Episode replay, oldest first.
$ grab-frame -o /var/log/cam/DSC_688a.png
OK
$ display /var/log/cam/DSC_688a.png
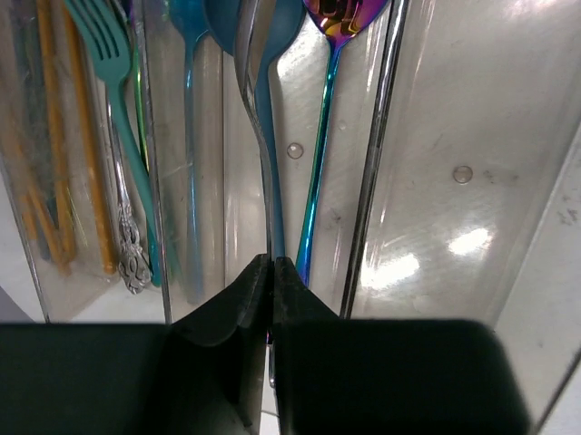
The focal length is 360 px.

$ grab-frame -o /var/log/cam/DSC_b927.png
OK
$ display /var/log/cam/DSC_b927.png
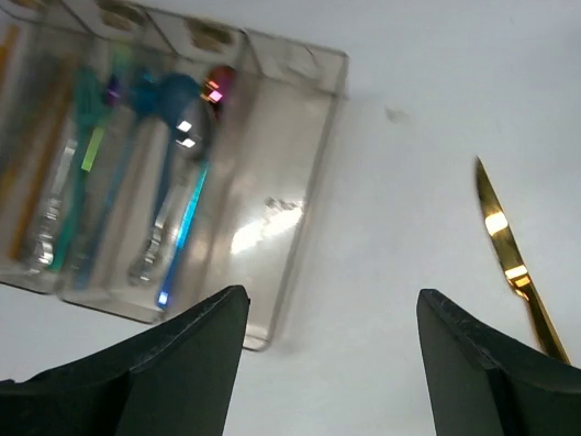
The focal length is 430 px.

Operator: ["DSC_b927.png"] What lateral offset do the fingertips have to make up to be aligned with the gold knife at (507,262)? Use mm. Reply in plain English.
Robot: For the gold knife at (507,262): 139 millimetres right.
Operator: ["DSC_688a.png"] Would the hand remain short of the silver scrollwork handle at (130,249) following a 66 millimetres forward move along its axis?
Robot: No.
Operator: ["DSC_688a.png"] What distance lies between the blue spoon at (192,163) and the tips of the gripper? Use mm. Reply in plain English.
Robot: The blue spoon at (192,163) is 80 millimetres away.
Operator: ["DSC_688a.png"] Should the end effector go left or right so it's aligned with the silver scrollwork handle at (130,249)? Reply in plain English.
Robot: Looks like left.
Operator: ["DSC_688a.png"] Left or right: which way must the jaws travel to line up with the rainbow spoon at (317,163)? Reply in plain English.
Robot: Right.
